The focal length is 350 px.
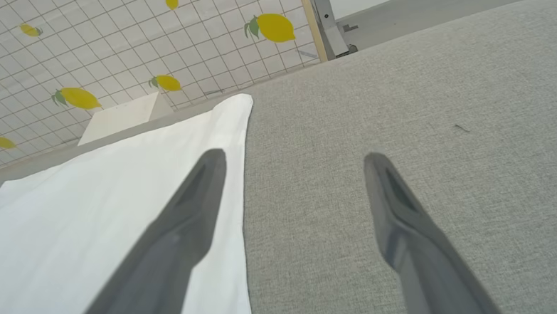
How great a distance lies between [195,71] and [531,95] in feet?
2.54

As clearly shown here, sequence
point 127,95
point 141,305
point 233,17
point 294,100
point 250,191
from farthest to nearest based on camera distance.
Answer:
point 127,95 > point 233,17 > point 294,100 > point 250,191 > point 141,305

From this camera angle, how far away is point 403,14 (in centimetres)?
97.6

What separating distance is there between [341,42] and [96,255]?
2.623 ft

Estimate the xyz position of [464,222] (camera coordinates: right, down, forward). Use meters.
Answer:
(0.116, 0.041, 0.219)

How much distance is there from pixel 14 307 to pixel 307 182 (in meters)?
0.27

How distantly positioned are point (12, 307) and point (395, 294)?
1.006 feet

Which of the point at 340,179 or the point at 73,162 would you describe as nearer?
the point at 340,179

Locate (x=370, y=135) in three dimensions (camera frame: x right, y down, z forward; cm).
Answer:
(7.7, -1.8, 29.0)

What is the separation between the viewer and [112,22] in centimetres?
79.1

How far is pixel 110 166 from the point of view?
38.9 cm

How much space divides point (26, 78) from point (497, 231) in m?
1.07

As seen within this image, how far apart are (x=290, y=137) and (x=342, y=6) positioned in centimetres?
77.3

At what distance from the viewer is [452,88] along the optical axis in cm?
29.8

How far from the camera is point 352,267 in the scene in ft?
0.74

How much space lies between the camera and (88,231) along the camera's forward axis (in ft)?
1.08

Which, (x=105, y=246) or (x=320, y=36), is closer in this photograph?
(x=105, y=246)

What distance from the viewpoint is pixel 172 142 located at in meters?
0.38

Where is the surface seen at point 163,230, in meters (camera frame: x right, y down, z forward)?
(-0.025, 0.016, 0.079)

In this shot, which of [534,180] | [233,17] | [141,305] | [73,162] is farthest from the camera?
[233,17]

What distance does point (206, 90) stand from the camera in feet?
3.09

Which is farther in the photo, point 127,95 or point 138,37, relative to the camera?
point 127,95

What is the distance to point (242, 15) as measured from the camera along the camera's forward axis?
0.79m
